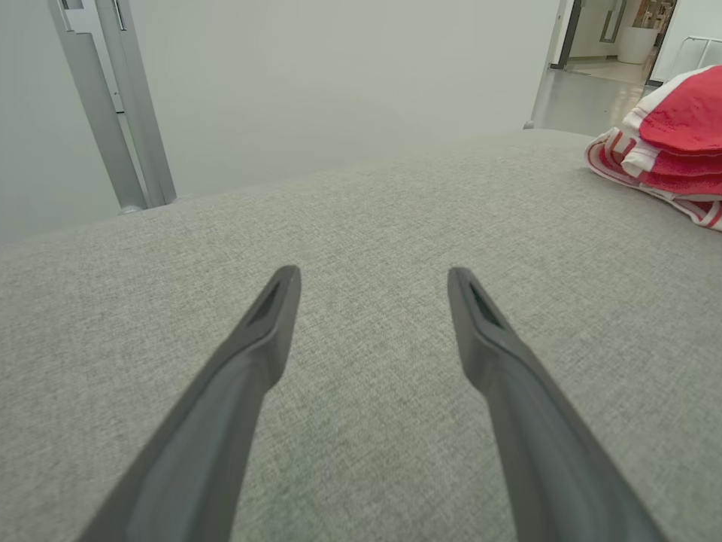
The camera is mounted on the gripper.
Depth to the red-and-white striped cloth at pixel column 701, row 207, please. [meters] around 0.266 meters
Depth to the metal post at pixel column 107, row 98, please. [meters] around 0.461 meters
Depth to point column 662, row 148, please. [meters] around 0.272 meters
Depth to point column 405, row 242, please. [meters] around 0.218 meters
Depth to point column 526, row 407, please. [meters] around 0.073 meters
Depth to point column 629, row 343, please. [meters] around 0.160 meters
